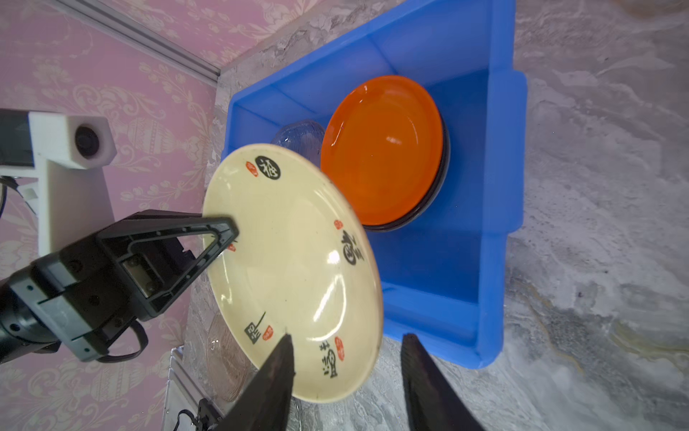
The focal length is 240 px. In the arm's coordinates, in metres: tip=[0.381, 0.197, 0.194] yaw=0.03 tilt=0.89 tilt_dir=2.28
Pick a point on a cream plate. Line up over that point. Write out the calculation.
Cream plate: pixel (295, 279)
Spot straight below the gripper: (383, 332)
Offset right in the image ≈ -0.072 m
Offset up in the image ≈ 0.019 m
Image right, in the arm's axes = (cos(yaw), sin(yaw)) = (cos(0.03), sin(0.03)) = (1.000, 0.030)
Image up, in the arm's axes = (-sin(yaw), cos(yaw)) = (-0.030, 1.000)
Move = offset right * image right + offset up * image up = -0.072 * (1.000, 0.030) + 0.019 * (-0.030, 1.000) = (-0.073, 0.017) m
Target = tip + move = (0.381, 0.197) + (-0.073, 0.017) = (0.308, 0.214) m
Distance to move = sqrt((-0.073)^2 + 0.017^2) = 0.075 m
Lined up already (within 0.02 m)? 0.075 >= 0.02, so no
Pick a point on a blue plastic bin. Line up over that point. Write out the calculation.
Blue plastic bin: pixel (441, 42)
Spot straight below the gripper: (383, 332)
Offset right in the image ≈ 0.016 m
Offset up in the image ≈ 0.210 m
Image right, in the arm's axes = (cos(yaw), sin(yaw)) = (cos(0.03), sin(0.03)) = (1.000, 0.030)
Image up, in the arm's axes = (-sin(yaw), cos(yaw)) = (-0.030, 1.000)
Move = offset right * image right + offset up * image up = 0.016 * (1.000, 0.030) + 0.210 * (-0.030, 1.000) = (0.010, 0.210) m
Target = tip + move = (0.381, 0.197) + (0.010, 0.210) = (0.391, 0.407) m
Distance to move = sqrt(0.010^2 + 0.210^2) = 0.210 m
Lined up already (within 0.02 m)? 0.210 >= 0.02, so no
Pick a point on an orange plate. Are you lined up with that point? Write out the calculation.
Orange plate: pixel (381, 153)
Spot straight below the gripper: (383, 332)
Offset right in the image ≈ -0.063 m
Offset up in the image ≈ 0.143 m
Image right, in the arm's axes = (cos(yaw), sin(yaw)) = (cos(0.03), sin(0.03)) = (1.000, 0.030)
Image up, in the arm's axes = (-sin(yaw), cos(yaw)) = (-0.030, 1.000)
Move = offset right * image right + offset up * image up = -0.063 * (1.000, 0.030) + 0.143 * (-0.030, 1.000) = (-0.067, 0.141) m
Target = tip + move = (0.381, 0.197) + (-0.067, 0.141) = (0.314, 0.338) m
Distance to move = sqrt((-0.067)^2 + 0.141^2) = 0.156 m
Lined up (within 0.02 m)? 0.156 >= 0.02, so no
